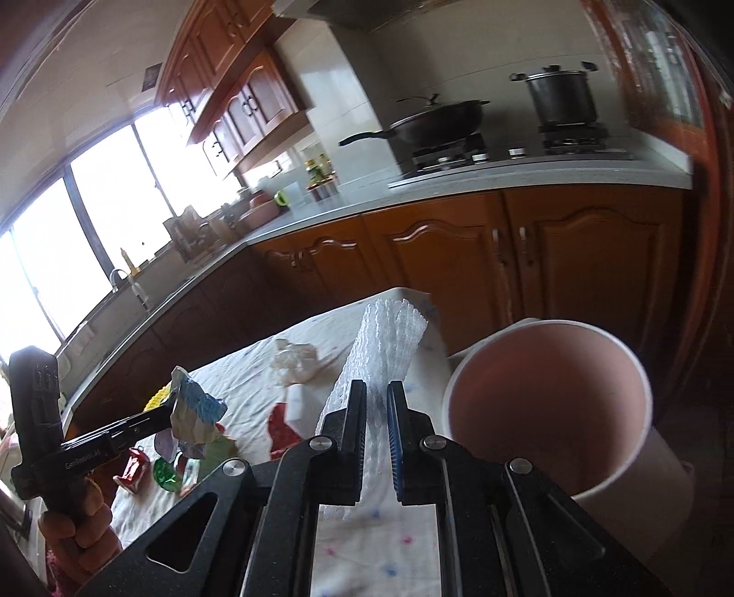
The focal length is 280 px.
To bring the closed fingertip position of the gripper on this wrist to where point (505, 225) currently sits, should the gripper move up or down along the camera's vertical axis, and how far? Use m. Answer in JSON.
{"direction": "up", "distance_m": 0.252}

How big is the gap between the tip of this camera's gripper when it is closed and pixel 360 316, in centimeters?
34.4

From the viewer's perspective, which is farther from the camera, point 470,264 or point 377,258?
point 377,258

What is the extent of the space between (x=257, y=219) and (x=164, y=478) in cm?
185.1

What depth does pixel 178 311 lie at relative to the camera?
122.9 cm

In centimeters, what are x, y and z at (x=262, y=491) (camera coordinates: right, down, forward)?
(-3.0, 4.9, 6.3)

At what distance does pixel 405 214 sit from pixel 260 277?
107.2 cm

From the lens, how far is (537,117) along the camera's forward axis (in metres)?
0.726

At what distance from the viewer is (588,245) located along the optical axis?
495mm

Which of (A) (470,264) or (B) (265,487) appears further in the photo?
(A) (470,264)

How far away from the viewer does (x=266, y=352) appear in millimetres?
521

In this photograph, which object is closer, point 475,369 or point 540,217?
point 475,369

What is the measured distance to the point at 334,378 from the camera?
1.248 ft

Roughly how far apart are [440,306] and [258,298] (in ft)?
3.535

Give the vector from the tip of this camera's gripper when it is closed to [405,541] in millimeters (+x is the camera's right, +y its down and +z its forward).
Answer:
(26, 146, 44)

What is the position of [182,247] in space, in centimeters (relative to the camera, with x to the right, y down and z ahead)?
(-121.8, -43.5, 147.4)

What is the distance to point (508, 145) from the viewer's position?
0.868 m

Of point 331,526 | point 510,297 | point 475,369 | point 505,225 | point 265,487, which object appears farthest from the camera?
point 510,297

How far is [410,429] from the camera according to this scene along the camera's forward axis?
87 millimetres

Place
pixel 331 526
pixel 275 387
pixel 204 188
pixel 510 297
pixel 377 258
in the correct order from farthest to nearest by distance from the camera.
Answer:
pixel 204 188
pixel 377 258
pixel 510 297
pixel 275 387
pixel 331 526

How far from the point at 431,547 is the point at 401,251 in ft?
2.630

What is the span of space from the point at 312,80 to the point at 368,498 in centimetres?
137.0

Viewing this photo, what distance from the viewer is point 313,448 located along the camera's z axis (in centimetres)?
7.5

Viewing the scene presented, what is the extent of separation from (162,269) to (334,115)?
142.1 cm

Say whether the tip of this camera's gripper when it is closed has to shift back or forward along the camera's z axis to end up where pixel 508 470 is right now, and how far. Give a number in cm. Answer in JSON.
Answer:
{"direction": "back", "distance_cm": 6.5}

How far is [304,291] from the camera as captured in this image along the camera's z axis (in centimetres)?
139.3

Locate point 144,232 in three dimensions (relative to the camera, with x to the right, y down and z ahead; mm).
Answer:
(-1619, -589, 1452)
